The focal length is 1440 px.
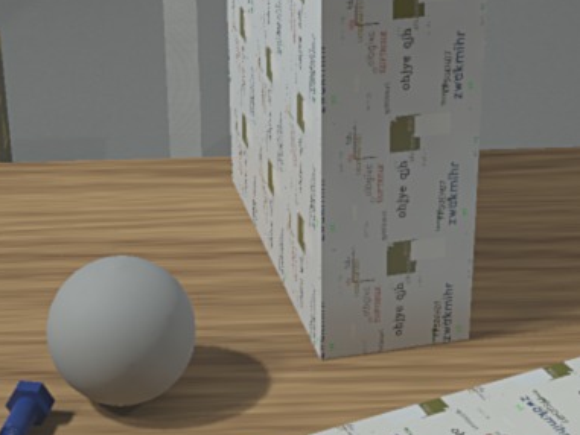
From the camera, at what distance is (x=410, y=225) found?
566mm

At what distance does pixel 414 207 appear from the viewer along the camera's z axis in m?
0.562

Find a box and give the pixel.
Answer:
(360, 53)

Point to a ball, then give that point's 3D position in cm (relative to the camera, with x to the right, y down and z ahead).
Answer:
(121, 330), at (-6.1, 4.1, 52.3)

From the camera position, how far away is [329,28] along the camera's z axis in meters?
0.520

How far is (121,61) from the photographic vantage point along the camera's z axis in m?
2.724

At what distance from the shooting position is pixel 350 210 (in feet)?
1.824

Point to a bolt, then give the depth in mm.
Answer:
(14, 431), 522 mm

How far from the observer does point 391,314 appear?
1.910 feet

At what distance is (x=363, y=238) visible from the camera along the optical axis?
56.3 centimetres
